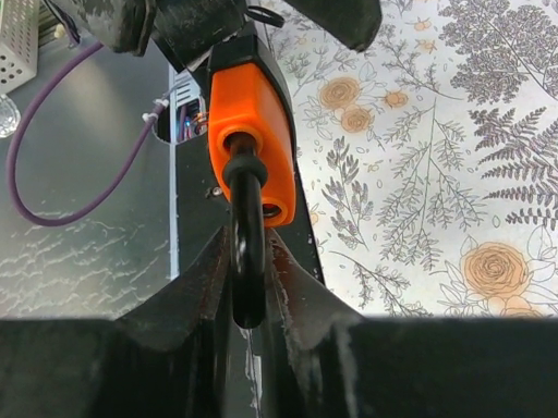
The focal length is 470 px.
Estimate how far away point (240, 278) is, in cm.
10.3
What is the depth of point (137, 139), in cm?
51.8
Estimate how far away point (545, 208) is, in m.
0.320
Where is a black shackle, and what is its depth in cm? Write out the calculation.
Position in the image: (247, 205)
Opposite edges: (246, 143), (246, 329)
Apparent size = 329 - 143 = 186 px
Real size ~ 4.4 cm
Distance from the camera = focal length * real size / apparent size = 470 * 4.4 / 186 = 11.1 cm
